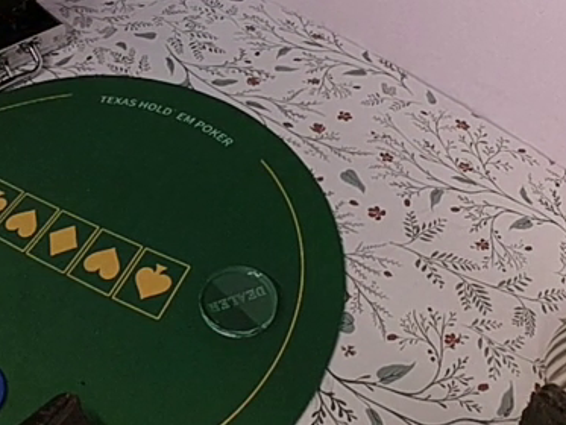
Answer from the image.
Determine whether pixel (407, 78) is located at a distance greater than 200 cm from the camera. no
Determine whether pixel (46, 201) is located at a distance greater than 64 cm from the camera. no
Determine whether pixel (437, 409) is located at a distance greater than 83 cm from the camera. no
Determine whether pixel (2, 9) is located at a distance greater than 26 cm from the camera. yes
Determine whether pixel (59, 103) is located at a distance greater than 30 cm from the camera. yes
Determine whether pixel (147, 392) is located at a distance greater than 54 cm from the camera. no
